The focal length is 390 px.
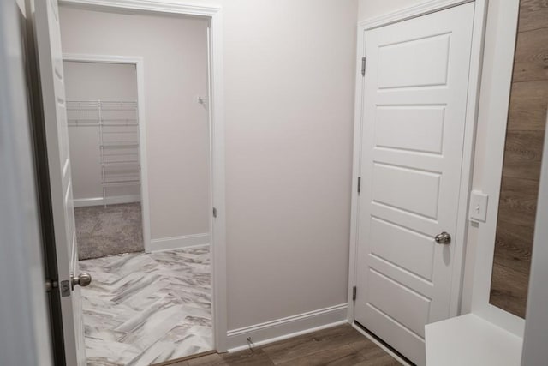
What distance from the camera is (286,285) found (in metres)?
2.81

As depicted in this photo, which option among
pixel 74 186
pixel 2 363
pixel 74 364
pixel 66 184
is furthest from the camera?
pixel 74 186

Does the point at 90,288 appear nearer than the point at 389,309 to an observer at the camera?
No

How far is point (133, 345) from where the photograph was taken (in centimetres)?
276

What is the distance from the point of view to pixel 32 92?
122 centimetres

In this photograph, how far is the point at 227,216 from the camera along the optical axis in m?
2.55

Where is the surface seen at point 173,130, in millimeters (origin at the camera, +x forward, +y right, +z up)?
(4461, -1138, 591)

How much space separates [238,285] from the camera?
2648 millimetres

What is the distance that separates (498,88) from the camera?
70.7 inches

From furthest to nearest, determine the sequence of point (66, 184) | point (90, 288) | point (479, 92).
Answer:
point (90, 288) > point (479, 92) > point (66, 184)

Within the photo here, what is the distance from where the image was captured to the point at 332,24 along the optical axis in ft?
8.68

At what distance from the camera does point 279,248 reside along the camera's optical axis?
9.03 ft

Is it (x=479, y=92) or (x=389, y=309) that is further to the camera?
(x=389, y=309)

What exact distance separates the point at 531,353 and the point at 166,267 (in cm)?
391

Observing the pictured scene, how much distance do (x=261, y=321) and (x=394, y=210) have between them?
1189 mm

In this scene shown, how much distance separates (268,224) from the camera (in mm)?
2688

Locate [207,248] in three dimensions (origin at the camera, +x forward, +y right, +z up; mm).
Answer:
(4738, -797, -782)

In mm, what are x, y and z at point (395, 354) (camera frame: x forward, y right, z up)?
(2584, 794, -1122)

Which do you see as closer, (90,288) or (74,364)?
(74,364)

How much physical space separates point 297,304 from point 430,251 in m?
1.06

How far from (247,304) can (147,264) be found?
1.91 meters

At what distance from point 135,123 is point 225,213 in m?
4.84

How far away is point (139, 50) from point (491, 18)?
137 inches
